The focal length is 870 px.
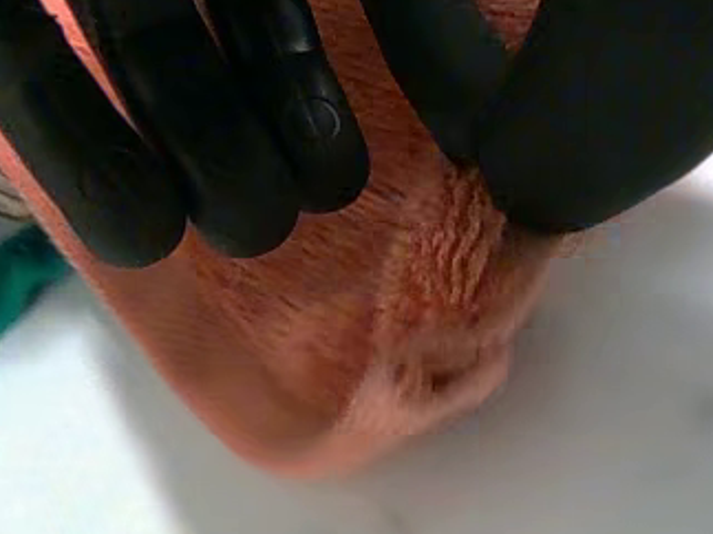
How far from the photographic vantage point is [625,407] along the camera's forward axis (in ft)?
0.334

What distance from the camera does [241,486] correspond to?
0.125 m

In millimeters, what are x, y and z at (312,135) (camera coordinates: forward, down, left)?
(120, -18, 6)

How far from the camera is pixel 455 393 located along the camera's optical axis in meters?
0.110

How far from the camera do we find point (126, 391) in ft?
0.505

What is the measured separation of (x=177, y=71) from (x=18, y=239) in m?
0.095

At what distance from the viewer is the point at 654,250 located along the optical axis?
113 mm

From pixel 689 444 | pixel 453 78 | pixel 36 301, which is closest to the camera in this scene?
pixel 689 444

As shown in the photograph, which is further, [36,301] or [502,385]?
[36,301]

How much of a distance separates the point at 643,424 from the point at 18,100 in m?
0.085

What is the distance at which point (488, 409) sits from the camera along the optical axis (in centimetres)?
11.0

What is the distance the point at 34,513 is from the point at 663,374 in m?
0.103

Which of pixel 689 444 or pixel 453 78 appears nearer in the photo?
pixel 689 444

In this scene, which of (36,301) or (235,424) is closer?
(235,424)

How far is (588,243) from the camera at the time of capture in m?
0.118

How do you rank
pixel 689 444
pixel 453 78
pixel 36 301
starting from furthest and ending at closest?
pixel 36 301 → pixel 453 78 → pixel 689 444

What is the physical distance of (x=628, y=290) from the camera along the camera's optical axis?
0.111 m

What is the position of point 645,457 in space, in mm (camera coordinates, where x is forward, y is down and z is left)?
(97, 21, -32)

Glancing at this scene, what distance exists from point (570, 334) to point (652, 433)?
1.7 cm

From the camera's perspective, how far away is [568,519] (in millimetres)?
97

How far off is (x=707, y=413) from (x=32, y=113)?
88mm

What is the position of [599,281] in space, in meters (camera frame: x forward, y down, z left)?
(0.113, 0.002, -0.032)

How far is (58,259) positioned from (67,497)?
0.215ft
